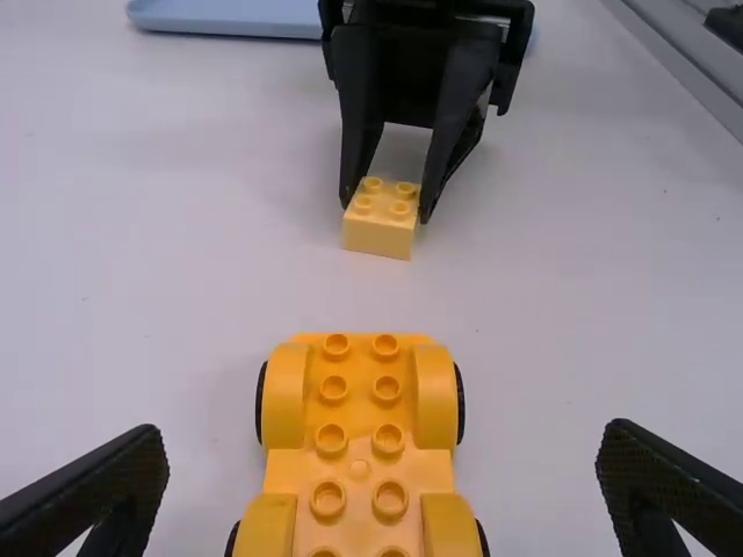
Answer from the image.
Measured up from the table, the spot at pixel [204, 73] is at 0 cm.
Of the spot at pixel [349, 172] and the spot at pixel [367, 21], the spot at pixel [367, 21] is higher.
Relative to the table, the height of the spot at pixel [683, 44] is 2 cm.
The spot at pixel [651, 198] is 0 cm above the table.
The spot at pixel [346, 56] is 7 cm above the table.
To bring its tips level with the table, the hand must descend 5 cm.
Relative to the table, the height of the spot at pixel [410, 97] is 4 cm.
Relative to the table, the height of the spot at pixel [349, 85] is 6 cm.
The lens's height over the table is 15 cm.
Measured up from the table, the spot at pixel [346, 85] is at 6 cm.
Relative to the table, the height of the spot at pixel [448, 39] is 8 cm.
